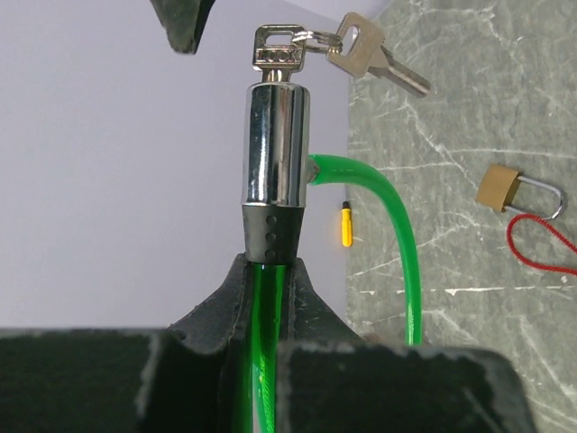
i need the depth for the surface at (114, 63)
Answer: approximately 71.0 cm
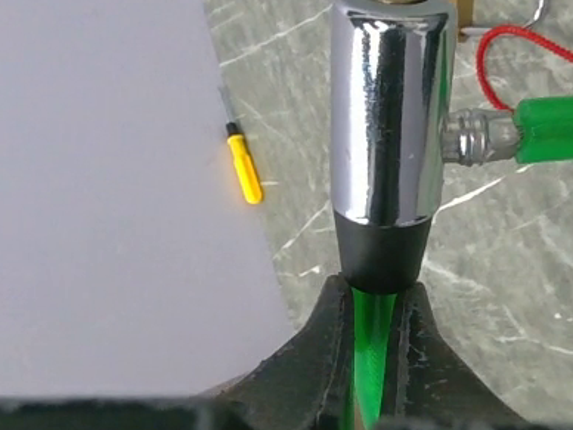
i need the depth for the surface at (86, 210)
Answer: approximately 69.2 cm
